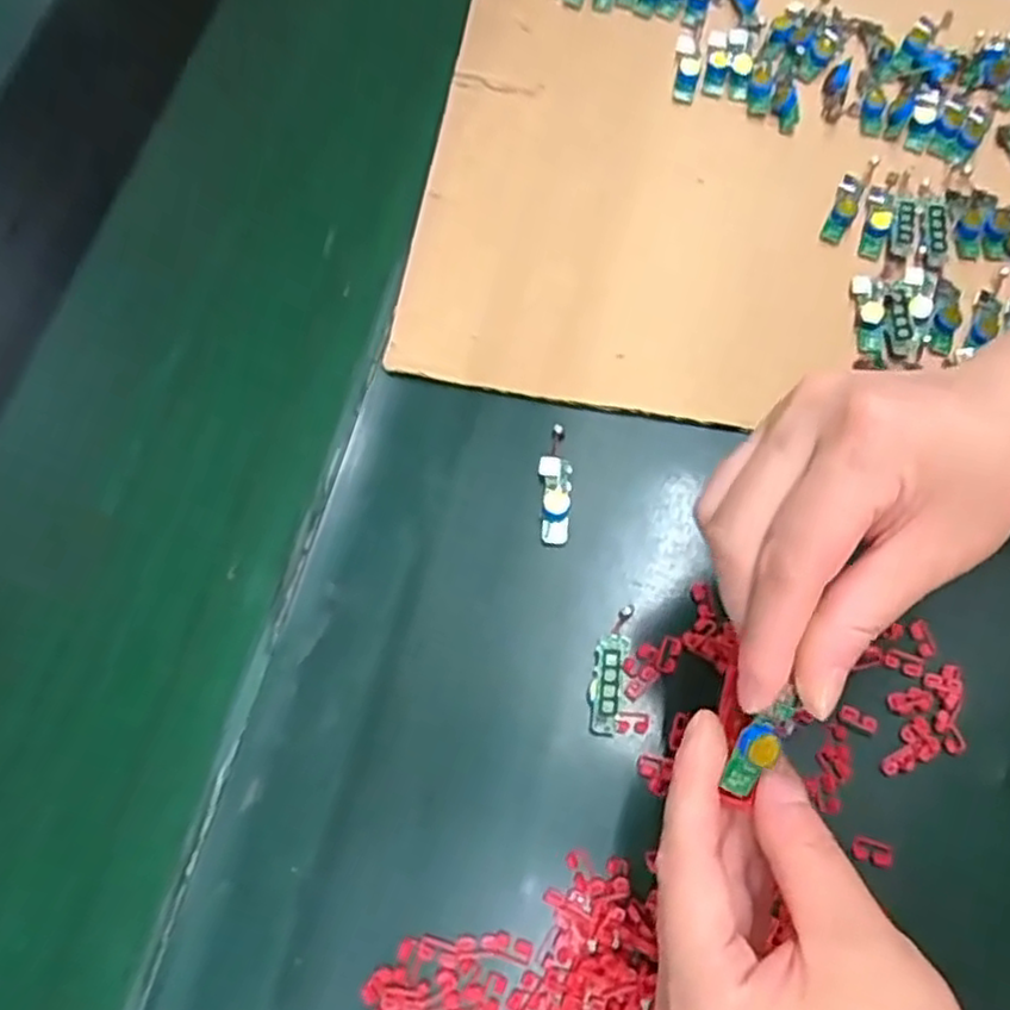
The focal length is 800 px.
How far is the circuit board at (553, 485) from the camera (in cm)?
34.1
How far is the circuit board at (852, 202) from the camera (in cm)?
38.8
